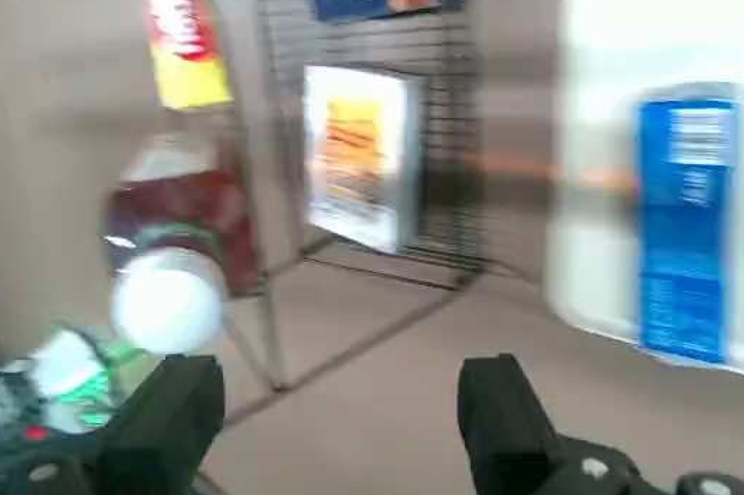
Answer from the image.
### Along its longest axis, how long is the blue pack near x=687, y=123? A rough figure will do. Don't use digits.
One hundred eighty-three millimetres

